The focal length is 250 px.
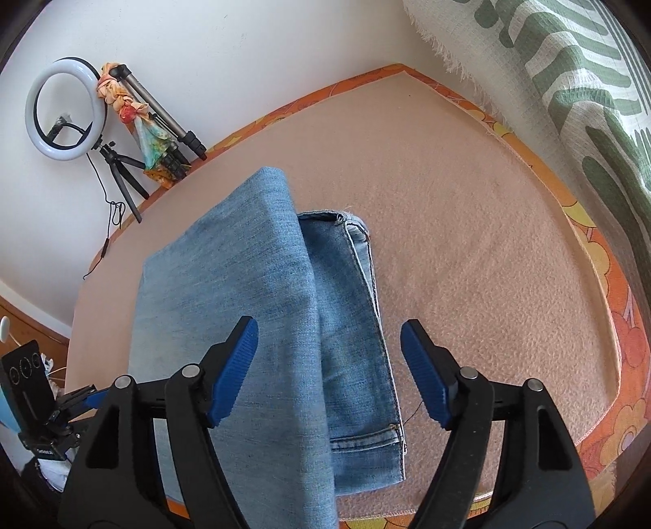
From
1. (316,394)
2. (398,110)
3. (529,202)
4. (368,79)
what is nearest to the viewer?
(316,394)

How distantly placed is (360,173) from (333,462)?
9.68 inches

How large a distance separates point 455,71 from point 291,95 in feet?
1.05

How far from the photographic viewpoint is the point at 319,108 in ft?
1.19

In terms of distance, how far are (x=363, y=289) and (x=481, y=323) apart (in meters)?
0.08

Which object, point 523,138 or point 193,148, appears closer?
point 523,138

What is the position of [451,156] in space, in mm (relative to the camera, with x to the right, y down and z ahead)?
(121, -100, 206)

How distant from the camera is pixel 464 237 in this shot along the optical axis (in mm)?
164

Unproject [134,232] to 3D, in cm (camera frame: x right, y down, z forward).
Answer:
(-44.4, -6.4, 45.4)

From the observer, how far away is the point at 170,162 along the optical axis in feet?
1.31

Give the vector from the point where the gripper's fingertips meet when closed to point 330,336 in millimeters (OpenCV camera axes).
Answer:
(2, 10, 20)

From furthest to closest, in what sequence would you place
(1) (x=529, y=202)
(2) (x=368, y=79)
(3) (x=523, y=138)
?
(2) (x=368, y=79), (3) (x=523, y=138), (1) (x=529, y=202)

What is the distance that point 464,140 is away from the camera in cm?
21.0

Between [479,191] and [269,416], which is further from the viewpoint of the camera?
[479,191]

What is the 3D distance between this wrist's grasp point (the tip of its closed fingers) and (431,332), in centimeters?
6.7

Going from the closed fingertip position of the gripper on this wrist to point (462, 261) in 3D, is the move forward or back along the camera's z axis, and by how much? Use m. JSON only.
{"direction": "forward", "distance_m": 0.027}

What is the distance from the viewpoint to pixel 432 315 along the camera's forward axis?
0.484 ft

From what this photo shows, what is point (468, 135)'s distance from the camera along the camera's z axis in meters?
0.21

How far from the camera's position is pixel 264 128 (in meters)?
0.40

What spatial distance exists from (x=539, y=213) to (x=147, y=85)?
638 millimetres

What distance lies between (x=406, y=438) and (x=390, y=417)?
0.063 feet

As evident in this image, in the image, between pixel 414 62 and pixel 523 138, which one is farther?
pixel 414 62

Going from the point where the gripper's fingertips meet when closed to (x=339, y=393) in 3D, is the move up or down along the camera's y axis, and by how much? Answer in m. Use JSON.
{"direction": "down", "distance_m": 0.042}

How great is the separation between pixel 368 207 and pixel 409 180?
0.154ft

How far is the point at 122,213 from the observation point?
515 mm

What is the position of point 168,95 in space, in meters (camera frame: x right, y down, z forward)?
(-0.318, -0.333, 0.348)

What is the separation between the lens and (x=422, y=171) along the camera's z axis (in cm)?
21.1
